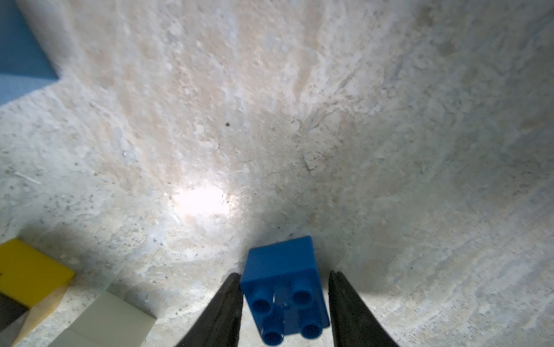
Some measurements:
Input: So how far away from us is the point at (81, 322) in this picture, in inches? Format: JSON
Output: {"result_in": 3.6}
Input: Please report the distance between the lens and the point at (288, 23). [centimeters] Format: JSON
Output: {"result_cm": 6.9}
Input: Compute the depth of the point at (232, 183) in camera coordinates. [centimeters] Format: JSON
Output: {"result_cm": 8.7}
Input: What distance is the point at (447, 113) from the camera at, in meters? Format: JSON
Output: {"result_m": 0.080}
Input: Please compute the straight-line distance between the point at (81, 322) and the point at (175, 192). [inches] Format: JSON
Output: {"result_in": 2.9}
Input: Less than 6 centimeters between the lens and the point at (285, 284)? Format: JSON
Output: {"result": false}
